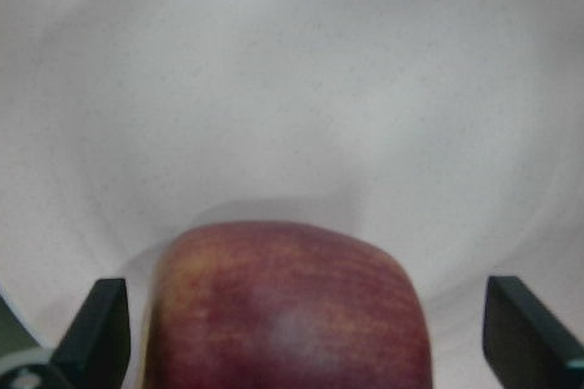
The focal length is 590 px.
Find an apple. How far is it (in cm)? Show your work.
Position in the image: (289, 349)
Opposite edges: (146, 340), (428, 340)
Size in pixels = 428 - 146 = 282 px
True size ≈ 6.0 cm
Distance = focal length * true size / size in pixels = 590 * 6.0 / 282 = 12.6 cm
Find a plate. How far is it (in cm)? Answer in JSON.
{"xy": [393, 48], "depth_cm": 16.0}
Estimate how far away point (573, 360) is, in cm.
10.7
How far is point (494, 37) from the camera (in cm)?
16.1
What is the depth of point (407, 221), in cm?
18.0
